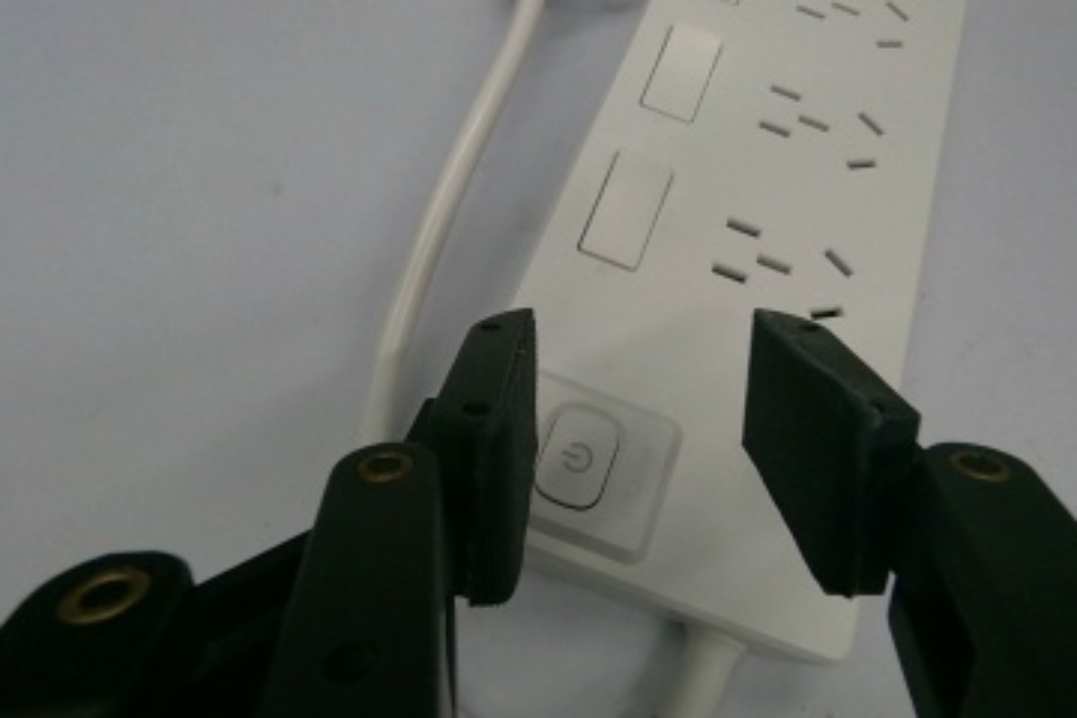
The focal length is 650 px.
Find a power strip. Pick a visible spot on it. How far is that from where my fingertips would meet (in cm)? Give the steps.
Where the fingertips would meet: pixel (656, 370), depth ≈ 11.2 cm
Power strip: pixel (746, 201), depth ≈ 15.1 cm
Forward = object depth − fingertip depth = 15.1 − 11.2 = 3.9 cm
Right of the fingertips ≈ 2.4 cm
Down from the fingertips ≈ -3.9 cm
Total distance = √(forward² + right² + down²) = √(3.9² + 2.4² + (-3.9)²) = 6.0 cm
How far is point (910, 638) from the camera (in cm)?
7.0
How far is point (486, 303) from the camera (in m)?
0.161
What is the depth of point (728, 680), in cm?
12.7
